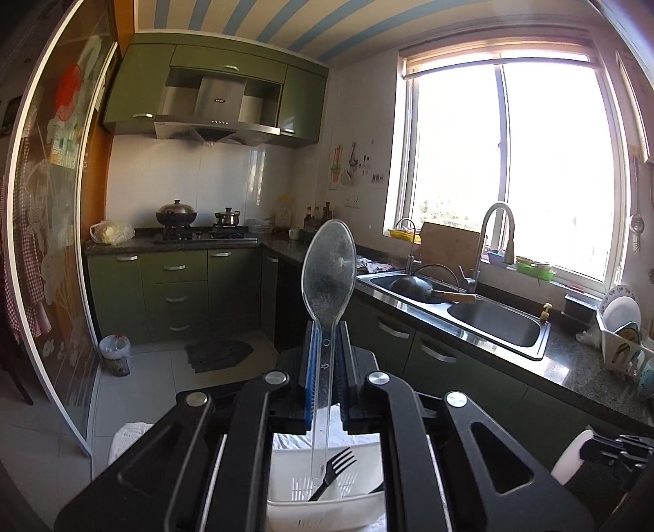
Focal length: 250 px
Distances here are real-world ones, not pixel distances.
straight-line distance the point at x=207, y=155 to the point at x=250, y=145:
40cm
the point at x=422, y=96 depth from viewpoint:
130cm
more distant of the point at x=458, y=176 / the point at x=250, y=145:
the point at x=250, y=145
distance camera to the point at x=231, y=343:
178cm
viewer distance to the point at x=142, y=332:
137cm
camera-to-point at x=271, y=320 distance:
171cm
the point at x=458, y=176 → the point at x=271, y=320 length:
152cm
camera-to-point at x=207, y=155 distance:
181cm
